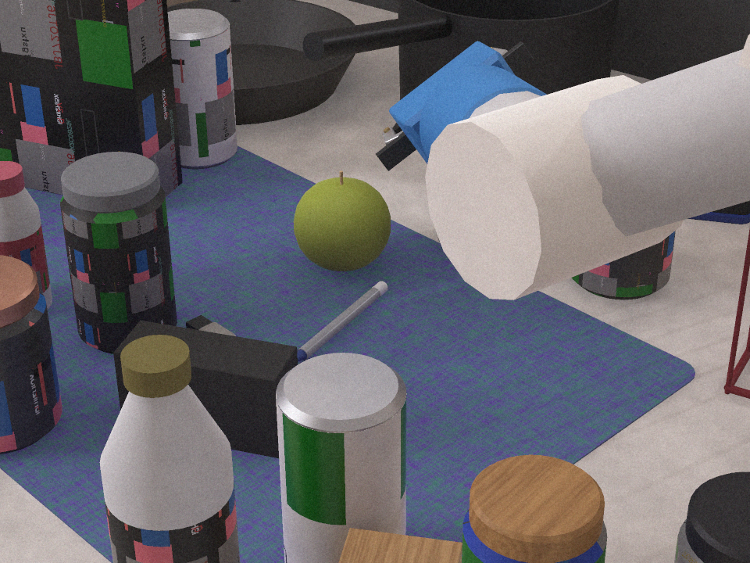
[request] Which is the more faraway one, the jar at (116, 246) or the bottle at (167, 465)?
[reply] The jar.
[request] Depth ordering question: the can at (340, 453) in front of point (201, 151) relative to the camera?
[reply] Yes.
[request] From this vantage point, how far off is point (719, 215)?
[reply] 1088 millimeters.
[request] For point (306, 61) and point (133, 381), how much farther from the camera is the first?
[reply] 774 millimeters.
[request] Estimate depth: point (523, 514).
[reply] 574 millimeters.
